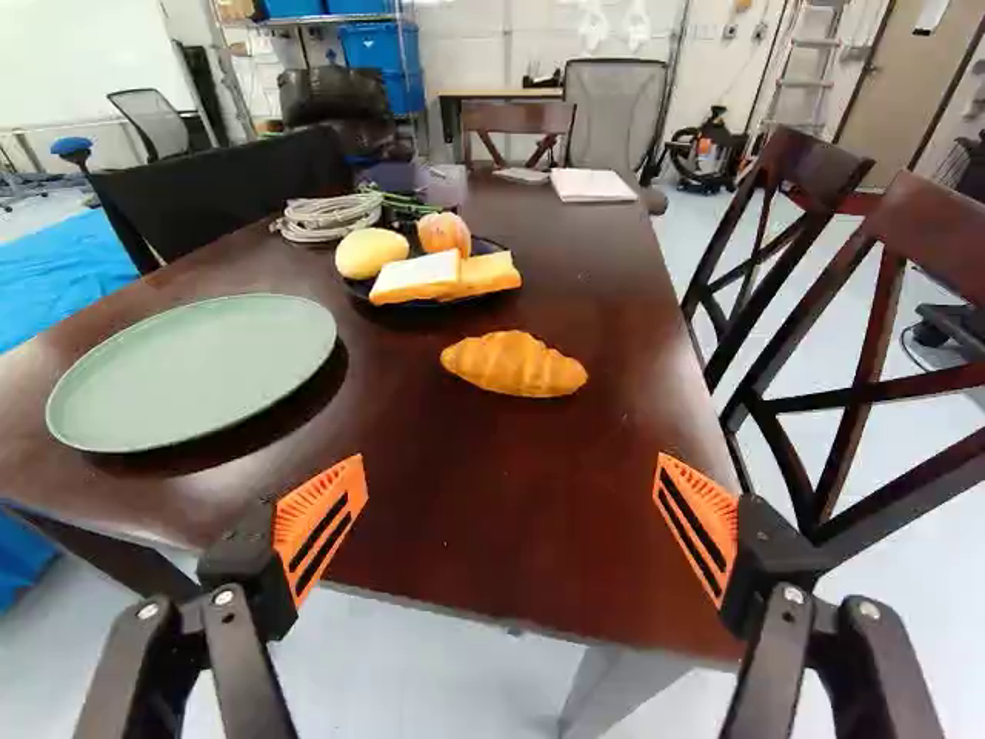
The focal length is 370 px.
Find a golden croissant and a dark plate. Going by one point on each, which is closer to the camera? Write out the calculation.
Golden croissant: at (514, 365), depth ≈ 33.2 cm
Dark plate: at (413, 311), depth ≈ 46.2 cm
Depths: 33.2 < 46.2
Answer: golden croissant
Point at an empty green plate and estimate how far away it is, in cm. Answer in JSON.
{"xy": [197, 370], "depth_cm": 35.4}
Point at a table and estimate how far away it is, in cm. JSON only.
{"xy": [508, 541], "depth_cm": 24.0}
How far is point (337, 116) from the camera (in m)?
2.350
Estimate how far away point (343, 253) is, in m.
0.488
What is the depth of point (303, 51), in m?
2.958
